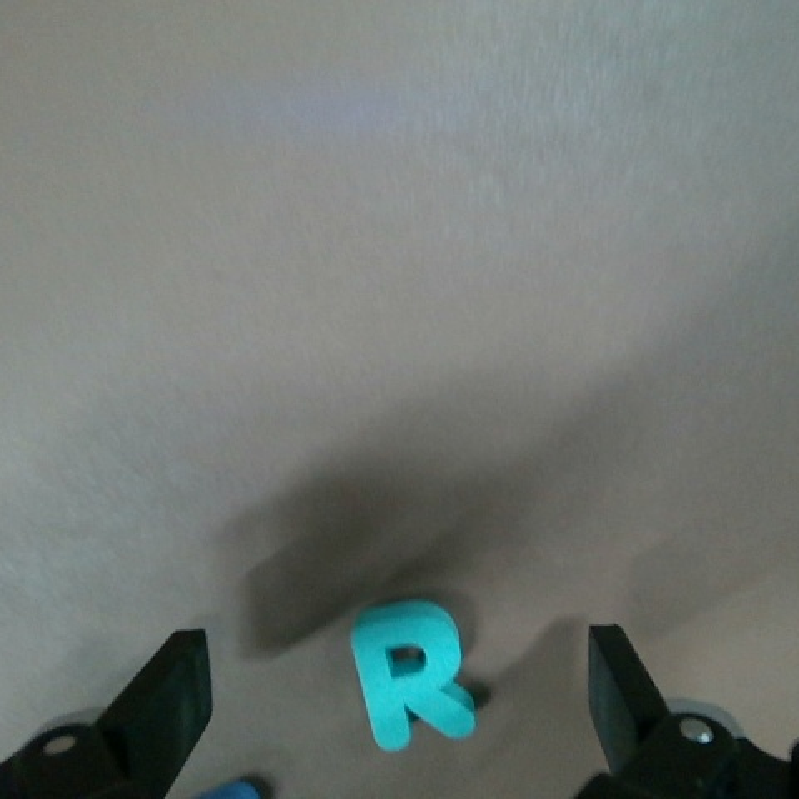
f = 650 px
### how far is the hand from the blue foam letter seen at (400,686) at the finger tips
approx 1.2 cm

